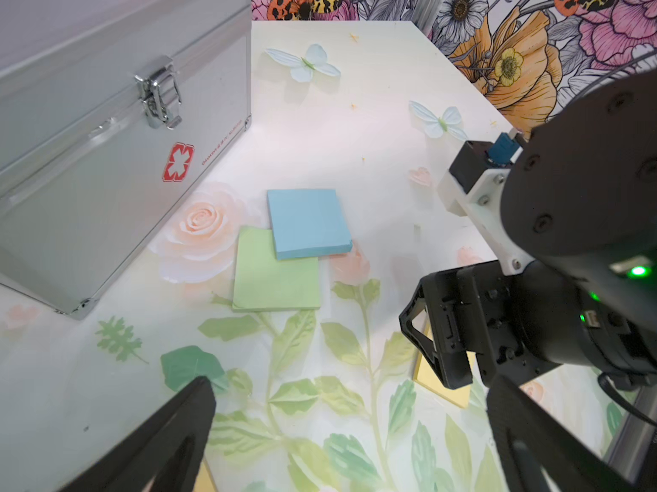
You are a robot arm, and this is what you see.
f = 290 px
How far does the TCP still need to travel forward to reach the level of the green square? Answer: 0.156 metres
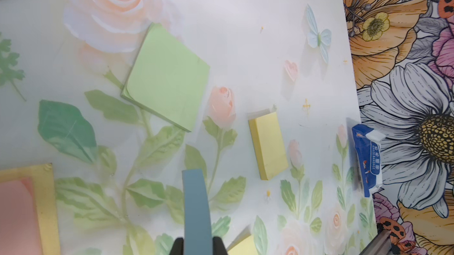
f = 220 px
How far does the TCP still need to travel forward to reach the level of the green square @ (165,86)? Answer: 0.148 metres
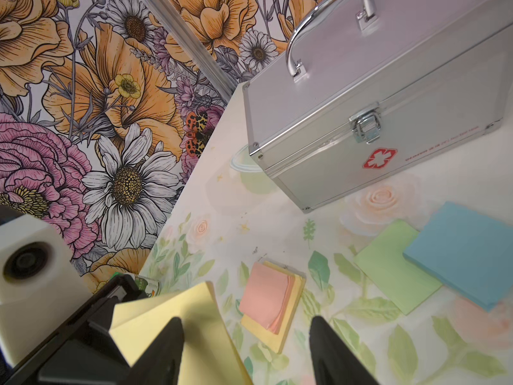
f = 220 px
How far does the TCP still need to travel forward to reach the level of the silver case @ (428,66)? Answer: 0.172 metres
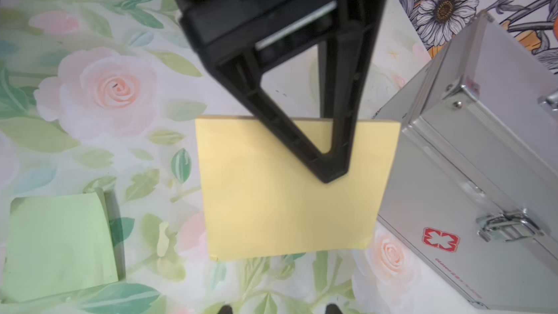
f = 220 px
How far does the TCP still need to travel forward to reach the level of the silver case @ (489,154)? Answer: 0.104 metres
